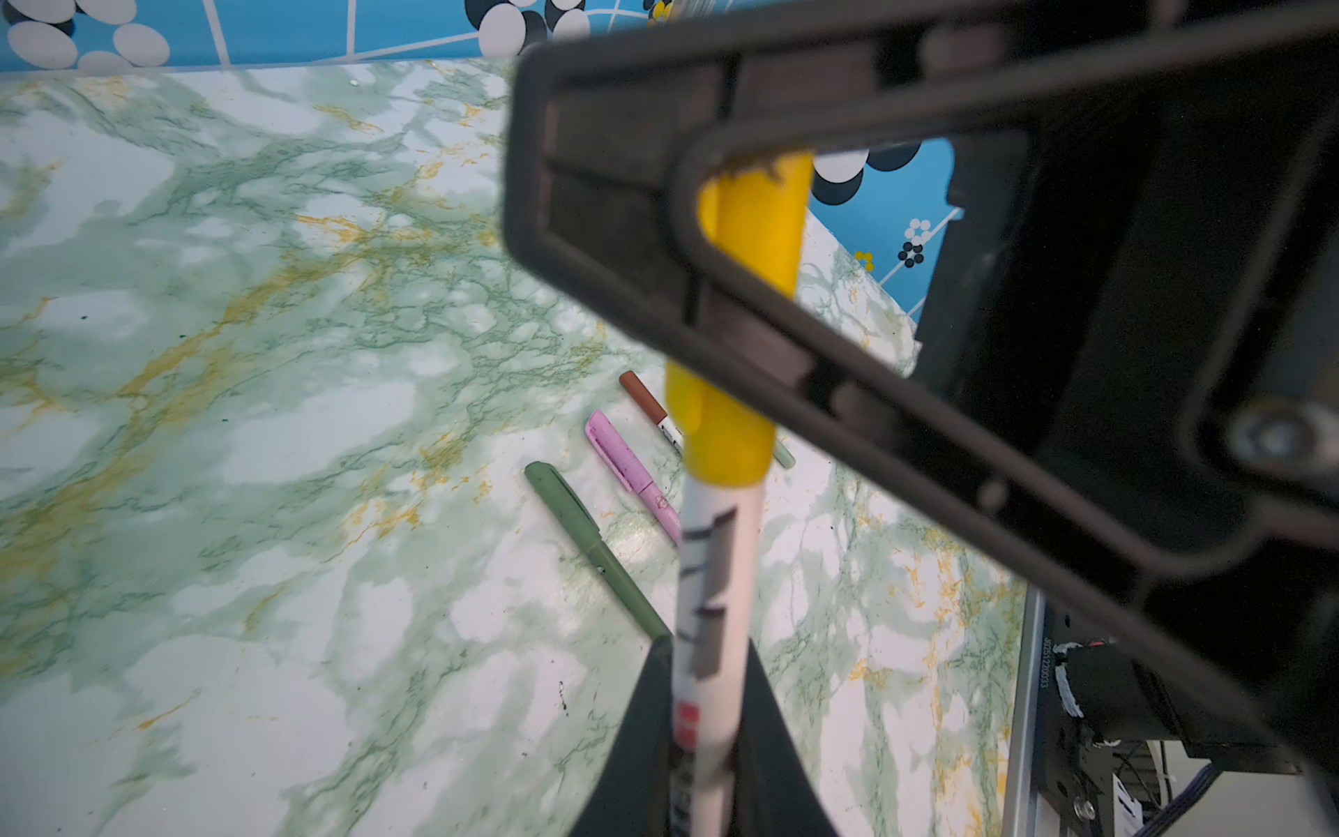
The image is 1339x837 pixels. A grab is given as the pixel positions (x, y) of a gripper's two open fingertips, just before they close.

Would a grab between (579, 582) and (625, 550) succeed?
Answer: Yes

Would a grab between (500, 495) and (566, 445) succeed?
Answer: No

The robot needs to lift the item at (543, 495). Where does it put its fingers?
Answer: [[545, 570], [607, 491]]

